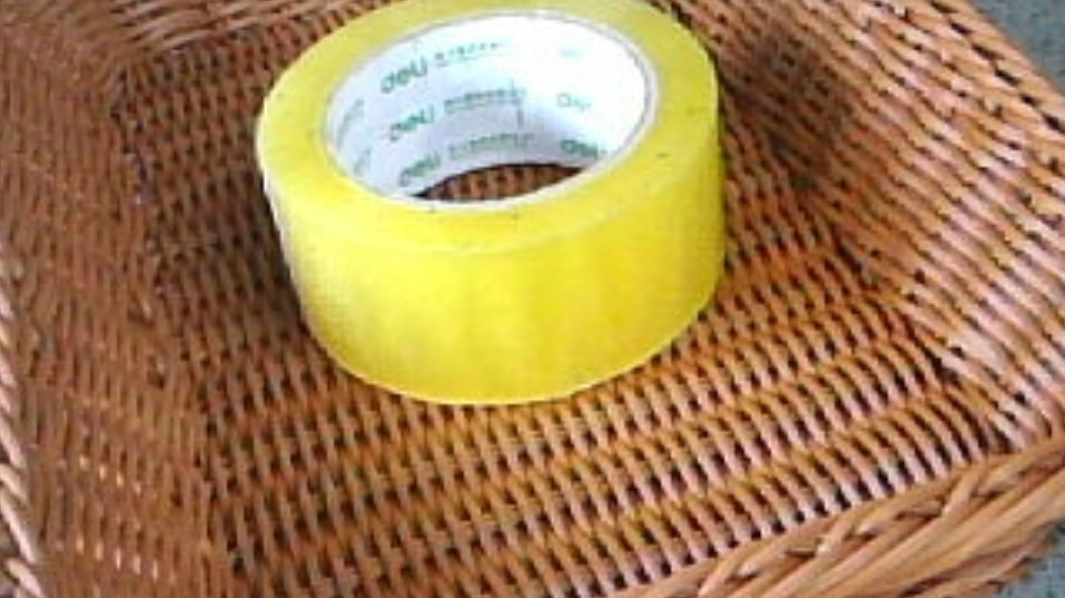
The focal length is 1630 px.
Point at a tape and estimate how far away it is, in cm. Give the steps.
Location: (525, 299)
Edges: (271, 204), (718, 182)
Size in pixels = sqrt((718 - 271)^2 + (204 - 182)^2) = 448 px
Real size ≈ 10.3 cm
Depth = focal length * real size / size in pixels = 1630 * 10.3 / 448 = 37.5 cm
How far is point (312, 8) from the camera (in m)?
0.518
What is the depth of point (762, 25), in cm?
46.0
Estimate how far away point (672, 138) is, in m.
0.374
